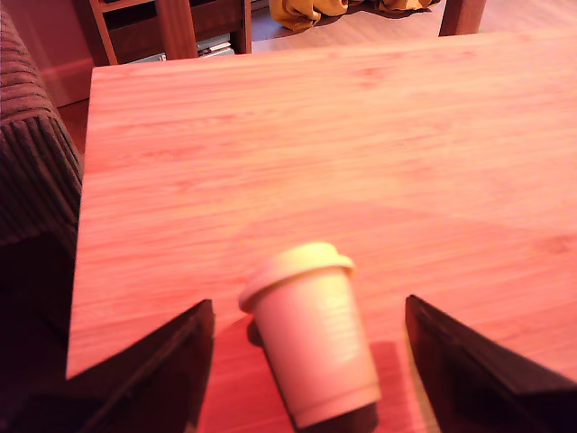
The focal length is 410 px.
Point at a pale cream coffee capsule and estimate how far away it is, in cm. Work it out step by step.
Pixel: (311, 347)
Edge pixels: (284, 252), (342, 412)
Size in pixels = √((342 − 284)² + (412 − 252)²) = 170 px
Physical size ≈ 4.3 cm
Distance from the camera = focal length × physical size / size in pixels = 410 × 4.3 / 170 = 10.4 cm
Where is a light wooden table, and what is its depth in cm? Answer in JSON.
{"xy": [361, 135], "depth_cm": 19.8}
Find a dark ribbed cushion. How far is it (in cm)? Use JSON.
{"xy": [32, 171], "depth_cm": 42.2}
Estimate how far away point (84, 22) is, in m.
1.055
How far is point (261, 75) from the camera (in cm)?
22.4
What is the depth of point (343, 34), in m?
1.624
